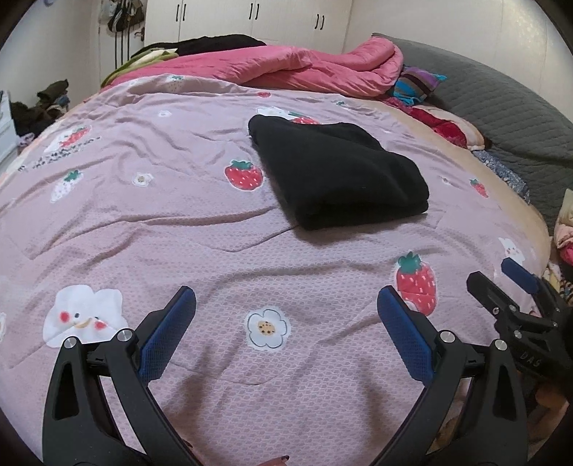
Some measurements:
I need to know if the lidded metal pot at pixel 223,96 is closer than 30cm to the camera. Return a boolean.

The camera can't see the lidded metal pot from here.

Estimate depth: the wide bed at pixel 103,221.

approximately 18.9cm

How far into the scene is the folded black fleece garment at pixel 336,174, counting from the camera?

approximately 21.5cm

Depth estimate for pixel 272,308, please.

approximately 16.0cm

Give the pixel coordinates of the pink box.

There isn't a pink box in this view.

